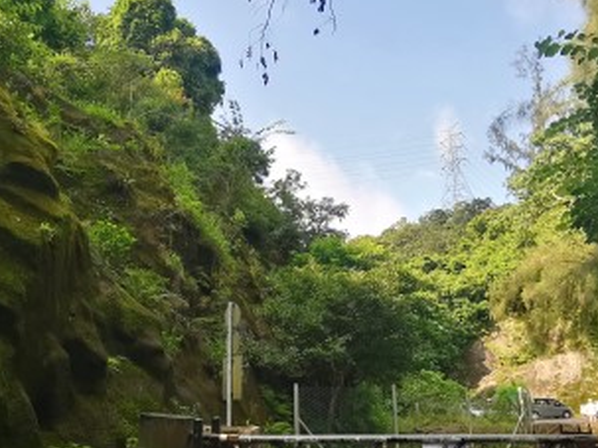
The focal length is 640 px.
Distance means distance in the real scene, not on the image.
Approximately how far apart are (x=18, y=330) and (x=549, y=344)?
1739 cm

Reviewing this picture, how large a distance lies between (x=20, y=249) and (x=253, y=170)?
1899 cm

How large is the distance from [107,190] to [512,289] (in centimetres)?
1263

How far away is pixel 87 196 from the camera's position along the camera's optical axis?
13167mm

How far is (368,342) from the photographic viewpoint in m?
19.4

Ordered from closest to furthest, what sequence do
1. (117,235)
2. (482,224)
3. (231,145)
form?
(117,235) → (231,145) → (482,224)

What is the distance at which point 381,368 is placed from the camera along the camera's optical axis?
64.6 ft

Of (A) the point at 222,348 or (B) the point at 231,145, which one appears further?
(B) the point at 231,145

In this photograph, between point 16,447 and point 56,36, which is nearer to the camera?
point 16,447

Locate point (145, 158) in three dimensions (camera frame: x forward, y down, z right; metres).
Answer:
(16.63, -1.68, -4.05)

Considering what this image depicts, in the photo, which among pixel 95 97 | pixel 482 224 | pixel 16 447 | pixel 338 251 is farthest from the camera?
pixel 482 224

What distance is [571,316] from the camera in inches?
683

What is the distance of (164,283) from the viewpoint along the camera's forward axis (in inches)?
544

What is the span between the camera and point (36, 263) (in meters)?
7.38

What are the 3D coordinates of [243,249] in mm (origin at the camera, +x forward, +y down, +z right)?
(22250, 917, -1971)

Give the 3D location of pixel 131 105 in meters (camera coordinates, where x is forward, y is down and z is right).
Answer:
(20.75, -3.83, -5.50)

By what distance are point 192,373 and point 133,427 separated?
4.20 metres

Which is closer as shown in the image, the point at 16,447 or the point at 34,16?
the point at 16,447

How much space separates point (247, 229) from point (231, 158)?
289 cm

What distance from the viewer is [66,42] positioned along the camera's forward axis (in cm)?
2101

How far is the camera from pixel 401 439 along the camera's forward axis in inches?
269

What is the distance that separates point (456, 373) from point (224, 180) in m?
21.0

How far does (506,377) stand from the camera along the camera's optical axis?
34.4 metres
